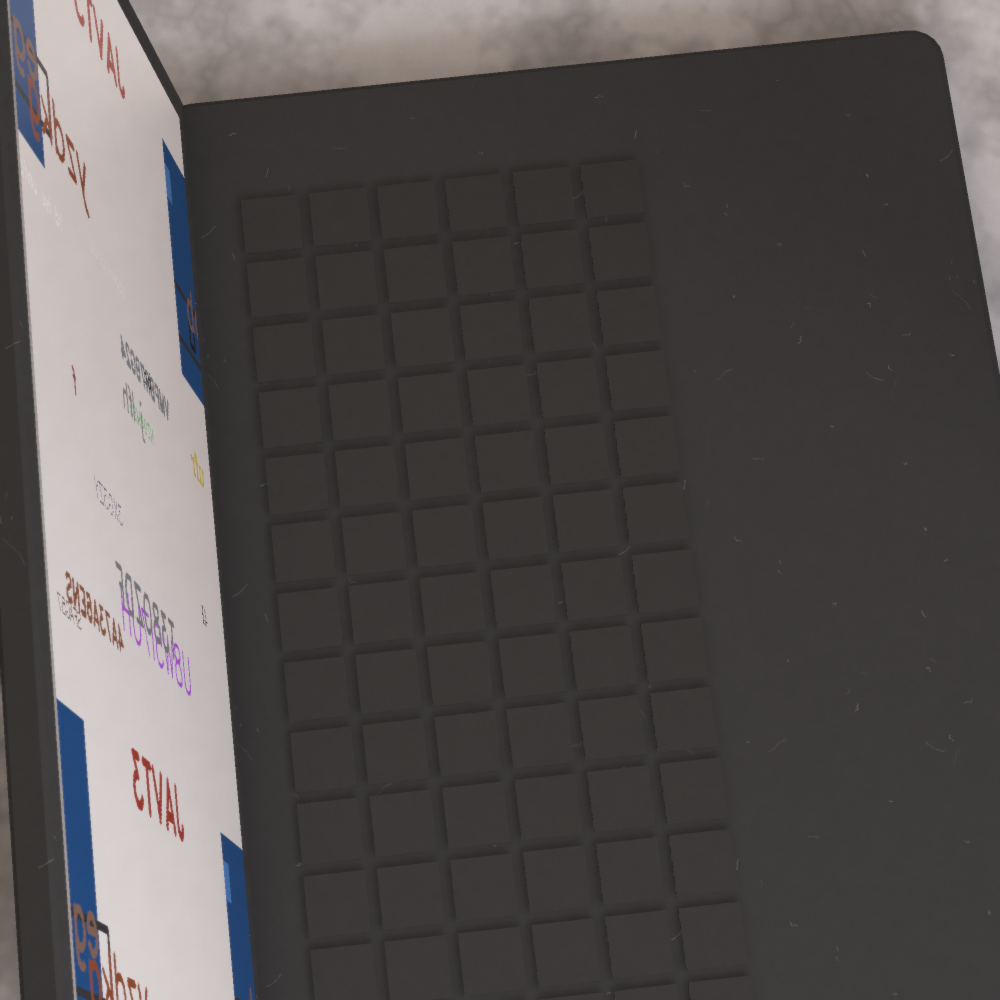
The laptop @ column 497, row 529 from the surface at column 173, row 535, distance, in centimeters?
10.3
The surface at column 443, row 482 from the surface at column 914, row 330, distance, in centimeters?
13.6
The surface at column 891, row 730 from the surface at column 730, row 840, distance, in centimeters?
5.2
